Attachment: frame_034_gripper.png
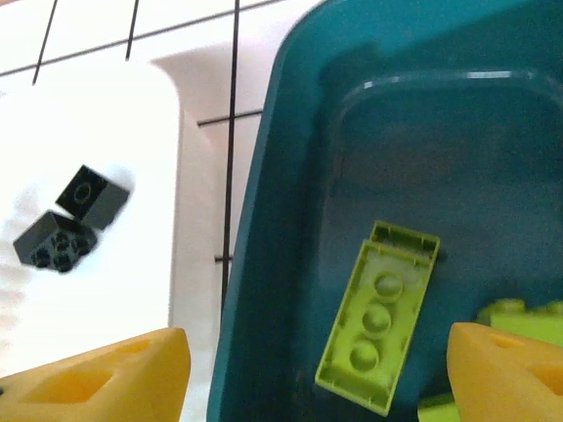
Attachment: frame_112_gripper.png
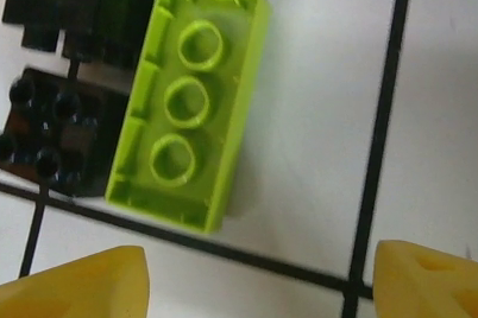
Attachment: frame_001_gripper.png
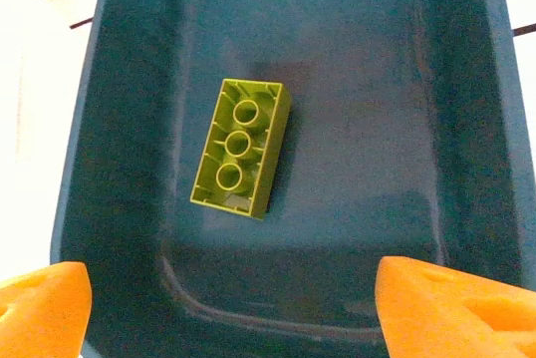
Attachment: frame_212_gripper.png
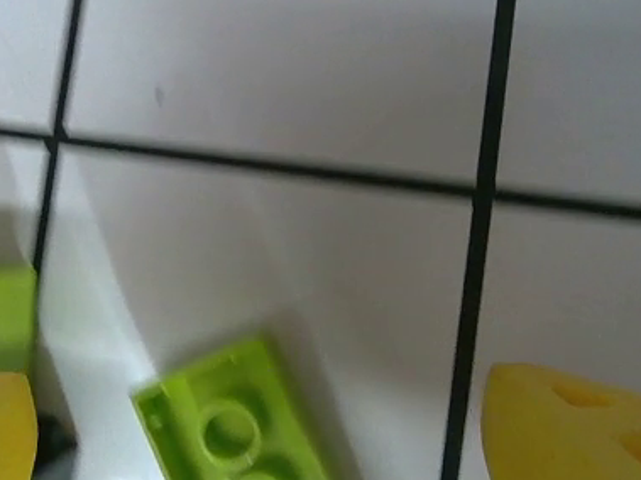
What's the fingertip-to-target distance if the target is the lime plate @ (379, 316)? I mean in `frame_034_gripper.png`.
The lime plate @ (379, 316) is 79 millimeters away.
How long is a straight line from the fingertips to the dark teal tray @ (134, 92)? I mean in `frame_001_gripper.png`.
Around 135 millimeters, I'd say.
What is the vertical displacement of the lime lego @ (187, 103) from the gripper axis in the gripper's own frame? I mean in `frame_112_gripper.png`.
13 millimeters up.
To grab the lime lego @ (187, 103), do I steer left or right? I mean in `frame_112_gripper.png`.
I'm going with left.
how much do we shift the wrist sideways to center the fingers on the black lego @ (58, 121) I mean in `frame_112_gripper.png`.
About 53 millimeters to the left, I think.
